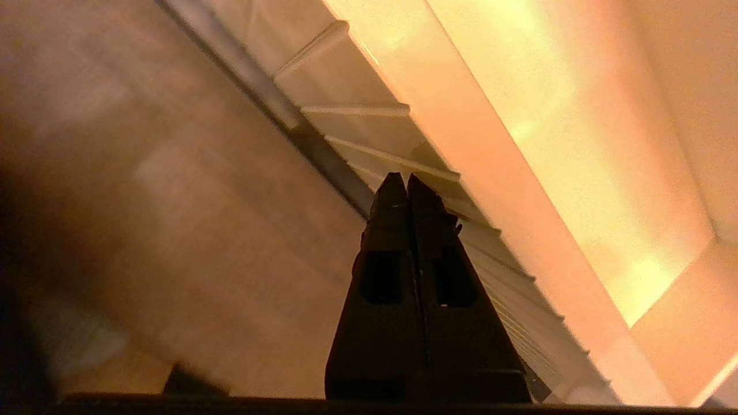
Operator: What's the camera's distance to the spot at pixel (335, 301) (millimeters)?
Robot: 602 mm
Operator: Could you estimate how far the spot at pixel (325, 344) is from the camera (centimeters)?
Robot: 60.0 cm
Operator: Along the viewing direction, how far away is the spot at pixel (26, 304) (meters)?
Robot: 0.411 m
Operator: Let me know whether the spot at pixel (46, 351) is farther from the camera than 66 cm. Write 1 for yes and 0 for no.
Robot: 0
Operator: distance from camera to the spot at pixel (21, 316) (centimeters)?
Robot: 41.0 cm
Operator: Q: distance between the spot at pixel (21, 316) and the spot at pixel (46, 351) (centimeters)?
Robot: 4.9 cm
